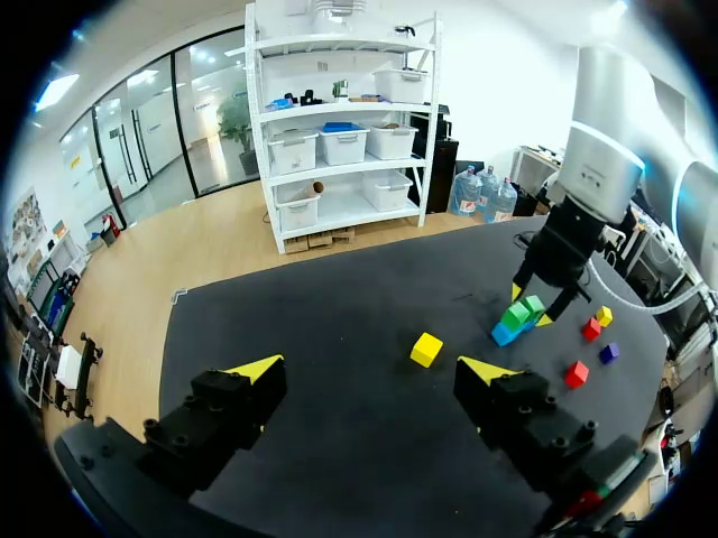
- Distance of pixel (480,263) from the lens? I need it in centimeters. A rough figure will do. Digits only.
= 46
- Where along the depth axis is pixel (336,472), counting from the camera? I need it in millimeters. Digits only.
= 194
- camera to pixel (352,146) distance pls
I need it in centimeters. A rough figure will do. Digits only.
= 128
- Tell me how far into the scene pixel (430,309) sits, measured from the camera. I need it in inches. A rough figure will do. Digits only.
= 15
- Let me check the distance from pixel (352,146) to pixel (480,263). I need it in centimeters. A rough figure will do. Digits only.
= 117
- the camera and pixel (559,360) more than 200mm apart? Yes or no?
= Yes
